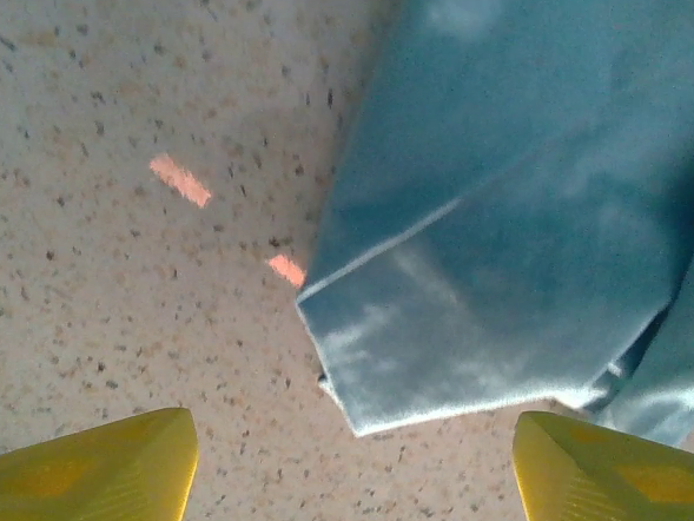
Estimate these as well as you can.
Q1. Depth of pixel x=533, y=44 from the viewer, in centimeters? No need to be exact.
A1. 10 cm

Q2. Is pixel x=178, y=262 more distant from the camera than 7 cm?
A2. yes

Q3. Work out how far pixel x=642, y=197 is from the camera's viewpoint. (Unit: centimeters) No need to be exact.
A3. 11 cm

